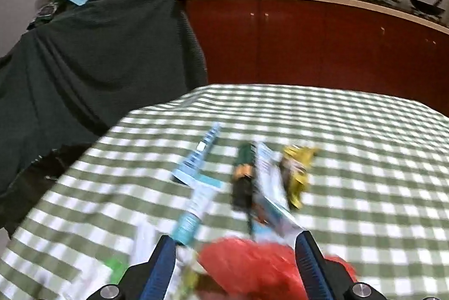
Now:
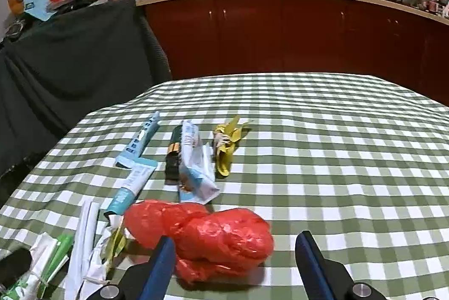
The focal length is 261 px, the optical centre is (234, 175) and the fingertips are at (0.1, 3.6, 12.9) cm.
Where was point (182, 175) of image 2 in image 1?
[258, 206]
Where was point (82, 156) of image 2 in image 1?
[129, 162]
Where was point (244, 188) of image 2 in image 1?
[316, 222]
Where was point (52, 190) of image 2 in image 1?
[95, 200]
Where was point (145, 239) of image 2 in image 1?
[226, 280]
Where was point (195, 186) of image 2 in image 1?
[274, 221]
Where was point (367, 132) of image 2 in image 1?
[424, 169]
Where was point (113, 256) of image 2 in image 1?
[182, 294]
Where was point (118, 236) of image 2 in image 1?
[189, 273]
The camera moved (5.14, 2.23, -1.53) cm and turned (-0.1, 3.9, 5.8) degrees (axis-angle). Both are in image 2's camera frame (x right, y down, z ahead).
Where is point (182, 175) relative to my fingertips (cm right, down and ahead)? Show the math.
Same point in image 1: (258, 206)
Lens distortion: small
With the camera's turn undone = (258, 206) rotated by (0.1, -3.9, -5.8) degrees = (243, 204)
Disparity in x = 243 − 182 = 61 px
Pixels from centre = 243 − 234 = 9 px
Depth = (focal length × move right − pixels from centre × move ahead) / disparity = (261 × 5.14 − 9 × (-1.53)) / 61 = (1341.54 − (-13.77)) / 61 = 1355.31 / 61 = 22.2 cm
Right of the camera = (x − centre x) × depth / focal length = (182 − 234) × 22.2 / 261 = -4.4 cm
Down from the camera = (y − centre y) × depth / focal length = (175 − 175) × 22.2 / 261 = 0.0 cm
From the fingertips = (right, down, depth) − fingertips = (-4.4, 0.0, 22.2) − (0.1, 3.6, 12.9) = (-4.5, -3.6, 9.3) cm
Would the fingertips close on that exact spot? no
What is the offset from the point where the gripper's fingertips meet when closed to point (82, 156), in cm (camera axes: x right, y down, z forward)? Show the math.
Same point in image 1: (129, 162)
Lens distortion: too large to triangulate
Estimated depth ≈ 28.7 cm
Right of the camera ≈ -19.1 cm
Down from the camera ≈ -2.5 cm
From the fingertips = (right, down, depth) − fingertips = (-19.1, -2.5, 28.7) − (0.1, 3.6, 12.9) = (-19.2, -6.1, 15.8) cm
Would the fingertips close on that exact spot? no
